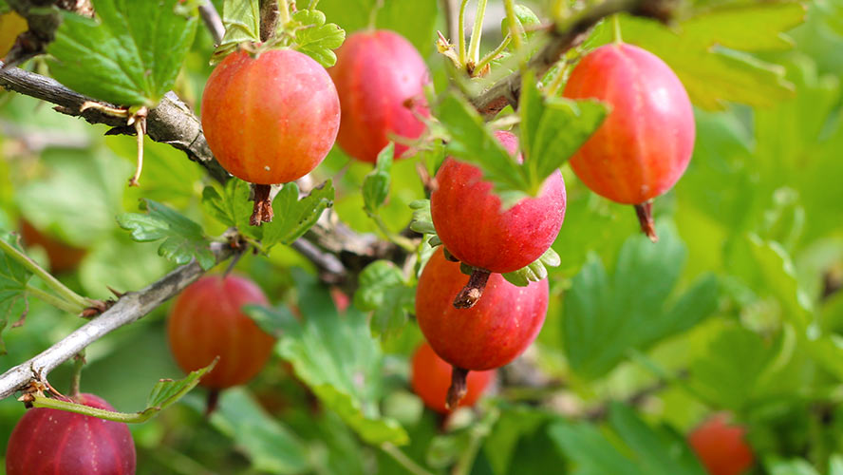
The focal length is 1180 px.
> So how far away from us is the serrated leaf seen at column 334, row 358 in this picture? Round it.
20 centimetres
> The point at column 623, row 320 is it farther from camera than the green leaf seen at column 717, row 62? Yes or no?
yes
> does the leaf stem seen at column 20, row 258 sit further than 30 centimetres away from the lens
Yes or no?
no
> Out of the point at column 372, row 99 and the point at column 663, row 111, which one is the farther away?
the point at column 372, row 99
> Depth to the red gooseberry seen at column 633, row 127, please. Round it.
14 centimetres
